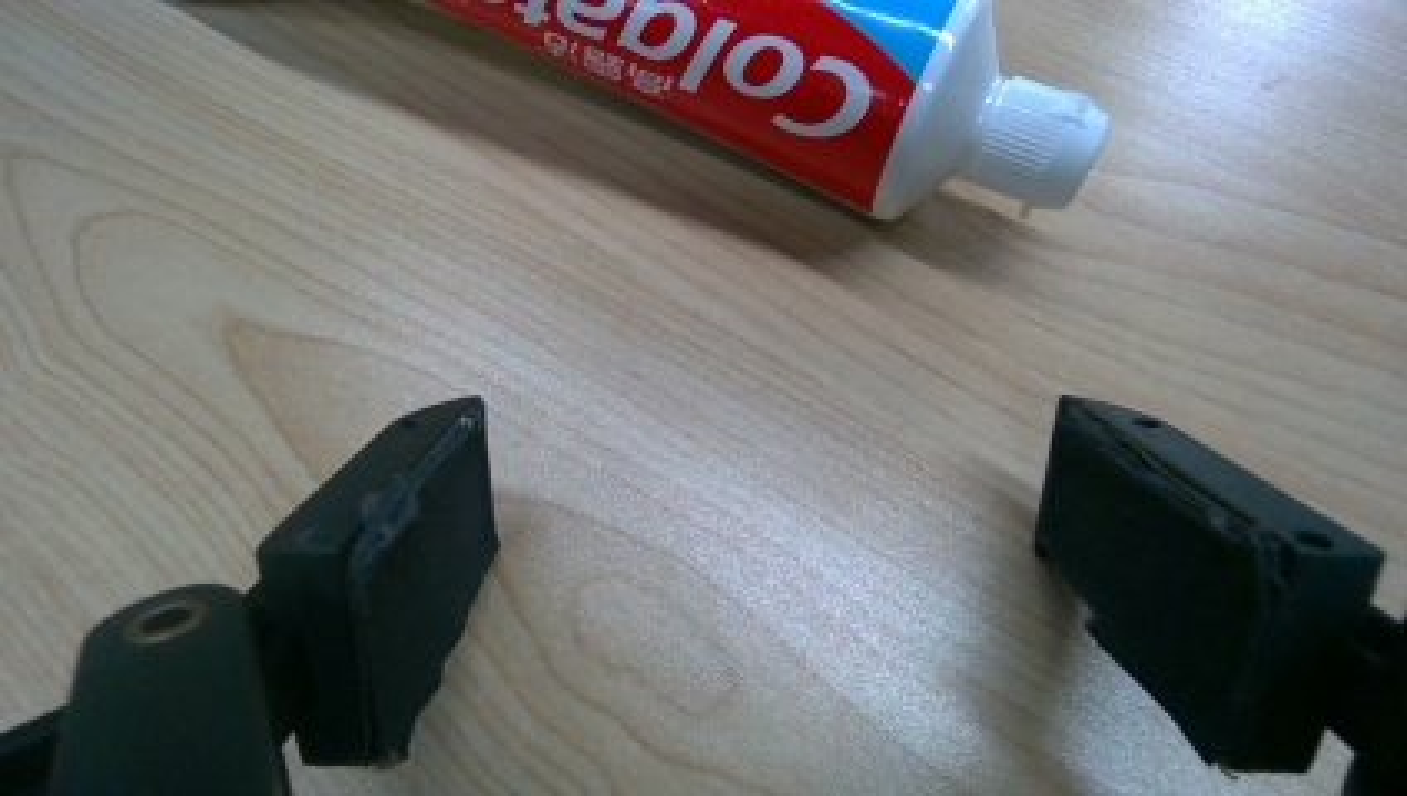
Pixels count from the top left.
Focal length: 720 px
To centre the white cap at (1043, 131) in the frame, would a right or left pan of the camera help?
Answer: right
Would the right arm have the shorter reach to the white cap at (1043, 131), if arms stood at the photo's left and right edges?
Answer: yes
